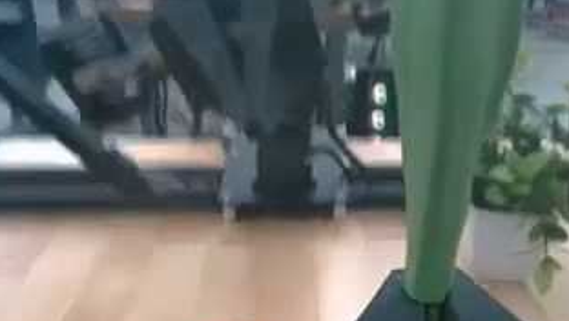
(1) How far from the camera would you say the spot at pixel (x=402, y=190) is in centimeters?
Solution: 58.7 cm.
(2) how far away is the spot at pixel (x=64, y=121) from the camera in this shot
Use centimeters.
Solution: 56.0 cm.
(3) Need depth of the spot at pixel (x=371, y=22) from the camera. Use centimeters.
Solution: 30.7 cm.
